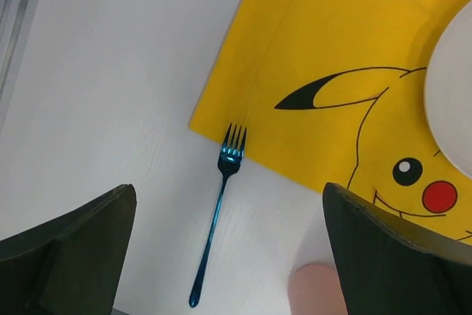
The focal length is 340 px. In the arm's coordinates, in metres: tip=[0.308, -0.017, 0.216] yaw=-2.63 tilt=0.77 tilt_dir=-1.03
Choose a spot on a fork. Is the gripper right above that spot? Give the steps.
Fork: at (232, 153)
Where the gripper would land: (236, 149)
Gap right in the image ≈ -0.005 m
Gap up in the image ≈ -0.004 m
Image right, in the arm's axes = (cos(yaw), sin(yaw)) = (cos(-2.63), sin(-2.63)) = (-0.872, -0.490)
Image up, in the arm's axes = (-sin(yaw), cos(yaw)) = (0.490, -0.872)
Move = gap right × image right + gap up × image up = -0.005 × (-0.872, -0.490) + (-0.004) × (0.490, -0.872) = (0.002, 0.006) m
Target = tip + move = (0.308, -0.017) + (0.002, 0.006) = (0.310, -0.011) m
Length of the move = √(0.002² + 0.006²) = 0.006 m
Lined up (within 0.02 m)? 0.006 < 0.02, so yes
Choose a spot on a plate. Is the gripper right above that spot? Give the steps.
Plate: at (459, 82)
Where the gripper would land: (236, 149)
Gap right in the image ≈ 0.214 m
Gap up in the image ≈ 0.066 m
Image right, in the arm's axes = (cos(yaw), sin(yaw)) = (cos(-2.63), sin(-2.63)) = (-0.872, -0.490)
Image up, in the arm's axes = (-sin(yaw), cos(yaw)) = (0.490, -0.872)
Move = gap right × image right + gap up × image up = 0.214 × (-0.872, -0.490) + 0.066 × (0.490, -0.872) = (-0.154, -0.162) m
Target = tip + move = (0.308, -0.017) + (-0.154, -0.162) = (0.154, -0.179) m
Length of the move = √((-0.154)² + (-0.162)²) = 0.224 m
Lined up (within 0.02 m)? 0.224 ≥ 0.02, so no
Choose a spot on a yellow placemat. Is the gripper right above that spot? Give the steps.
Yellow placemat: at (338, 25)
Where the gripper would land: (236, 149)
Gap right in the image ≈ 0.098 m
Gap up in the image ≈ 0.122 m
Image right, in the arm's axes = (cos(yaw), sin(yaw)) = (cos(-2.63), sin(-2.63)) = (-0.872, -0.490)
Image up, in the arm's axes = (-sin(yaw), cos(yaw)) = (0.490, -0.872)
Move = gap right × image right + gap up × image up = 0.098 × (-0.872, -0.490) + 0.122 × (0.490, -0.872) = (-0.026, -0.154) m
Target = tip + move = (0.308, -0.017) + (-0.026, -0.154) = (0.282, -0.171) m
Length of the move = √((-0.026)² + (-0.154)²) = 0.156 m
Lined up (within 0.02 m)? 0.156 ≥ 0.02, so no
